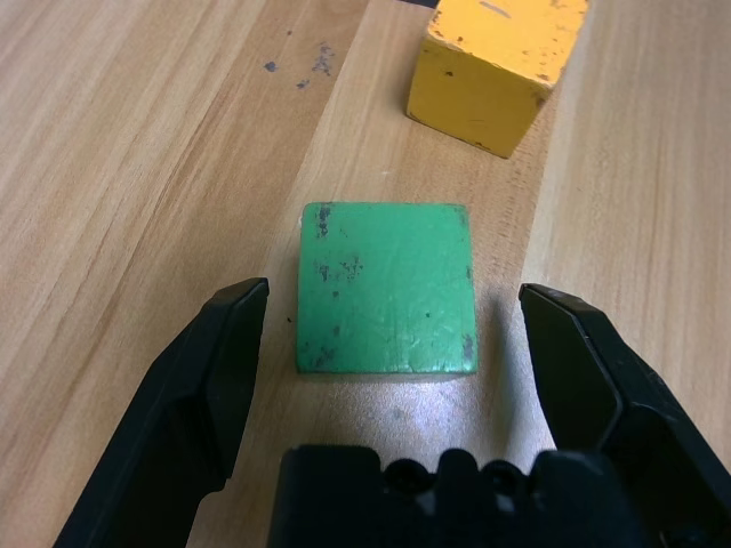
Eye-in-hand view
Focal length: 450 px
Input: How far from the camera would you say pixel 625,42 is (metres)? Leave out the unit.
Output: 0.17
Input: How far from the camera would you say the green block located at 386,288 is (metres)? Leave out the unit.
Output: 0.10
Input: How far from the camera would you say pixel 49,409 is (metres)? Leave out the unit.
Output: 0.13
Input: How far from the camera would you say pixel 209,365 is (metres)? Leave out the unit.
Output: 0.08
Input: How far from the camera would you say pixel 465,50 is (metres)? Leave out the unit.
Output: 0.12
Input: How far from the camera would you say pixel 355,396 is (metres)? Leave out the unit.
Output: 0.13
